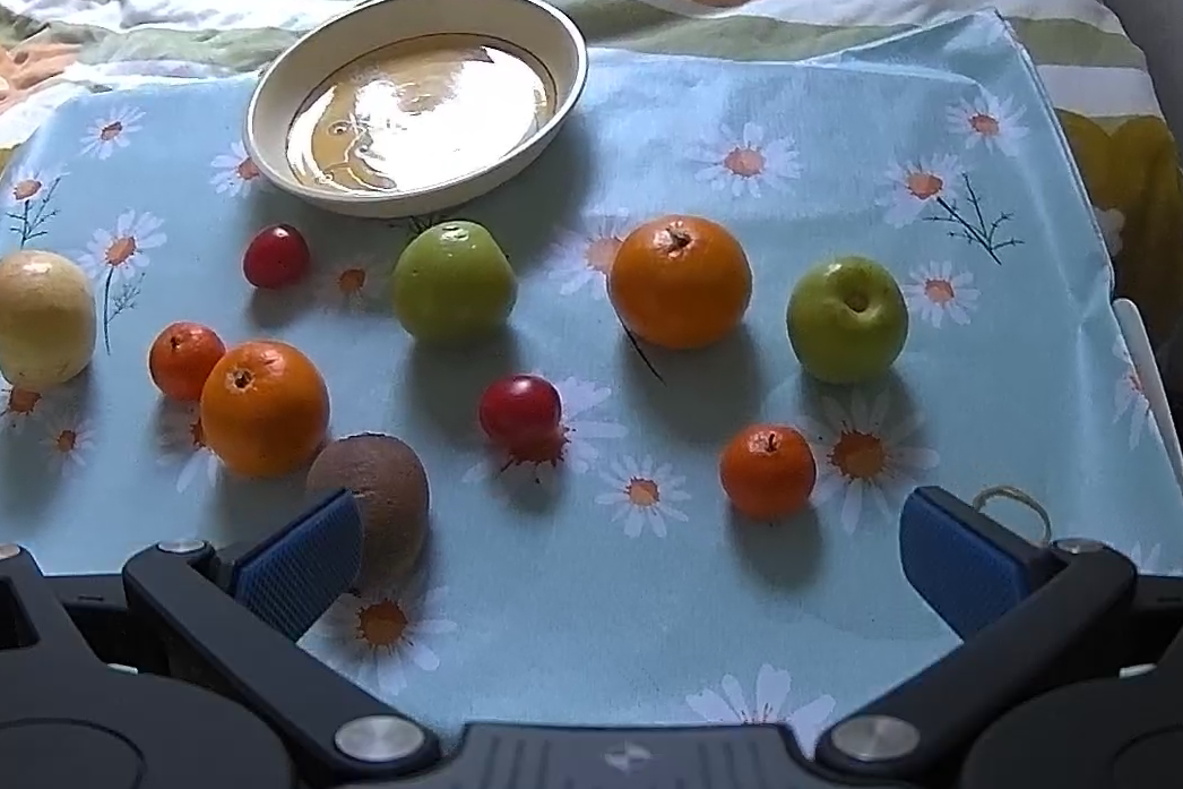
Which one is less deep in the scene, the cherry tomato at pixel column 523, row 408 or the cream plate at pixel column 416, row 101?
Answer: Looks like the cherry tomato.
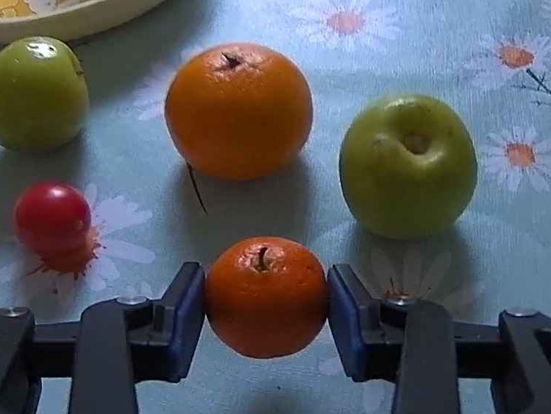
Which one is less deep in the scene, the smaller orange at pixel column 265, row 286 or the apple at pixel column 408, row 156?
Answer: Looks like the smaller orange.
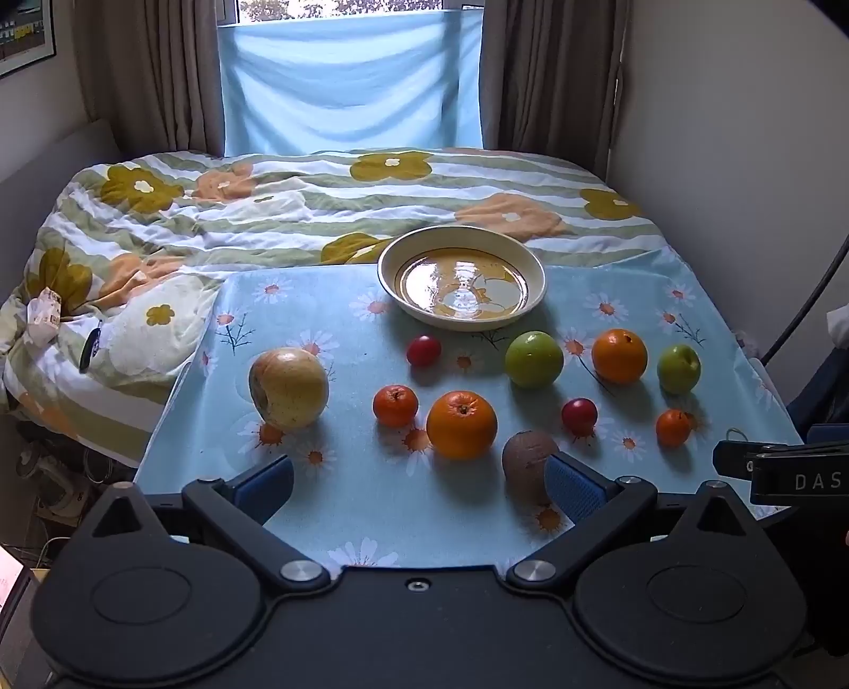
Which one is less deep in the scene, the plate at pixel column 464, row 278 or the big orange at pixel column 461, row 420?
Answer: Looks like the big orange.
